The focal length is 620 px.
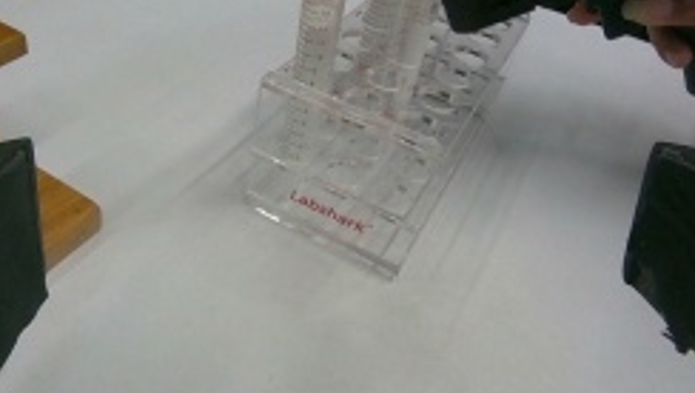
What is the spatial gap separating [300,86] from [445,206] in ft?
0.37

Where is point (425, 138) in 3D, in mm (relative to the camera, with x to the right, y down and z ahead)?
(29, -22, 237)

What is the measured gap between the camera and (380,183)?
0.26 meters

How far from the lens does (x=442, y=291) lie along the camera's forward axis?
0.28 metres

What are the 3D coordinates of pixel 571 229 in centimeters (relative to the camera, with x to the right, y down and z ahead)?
(11.2, 1.6, 33.1)

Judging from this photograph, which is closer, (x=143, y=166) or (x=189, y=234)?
(x=189, y=234)

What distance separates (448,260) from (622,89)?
23.8cm

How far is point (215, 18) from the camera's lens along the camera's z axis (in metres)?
0.42

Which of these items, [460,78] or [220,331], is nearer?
[220,331]

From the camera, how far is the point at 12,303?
0.08 metres

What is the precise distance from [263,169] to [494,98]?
178 millimetres

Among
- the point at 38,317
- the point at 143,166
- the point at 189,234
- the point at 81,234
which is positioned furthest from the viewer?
the point at 143,166

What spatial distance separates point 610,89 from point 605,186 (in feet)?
0.39

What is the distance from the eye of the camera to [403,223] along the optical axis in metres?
0.27

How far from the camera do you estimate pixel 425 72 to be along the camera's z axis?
0.28m

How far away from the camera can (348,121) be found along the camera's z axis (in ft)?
0.79

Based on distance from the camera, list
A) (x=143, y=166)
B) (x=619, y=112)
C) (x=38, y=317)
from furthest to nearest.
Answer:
(x=619, y=112) > (x=143, y=166) > (x=38, y=317)

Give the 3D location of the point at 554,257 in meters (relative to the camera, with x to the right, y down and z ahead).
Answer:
(0.098, 0.029, 0.313)

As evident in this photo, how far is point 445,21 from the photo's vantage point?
0.33m

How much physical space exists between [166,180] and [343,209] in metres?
0.09

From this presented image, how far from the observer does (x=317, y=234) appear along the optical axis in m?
0.29

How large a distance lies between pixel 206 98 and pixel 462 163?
0.15m
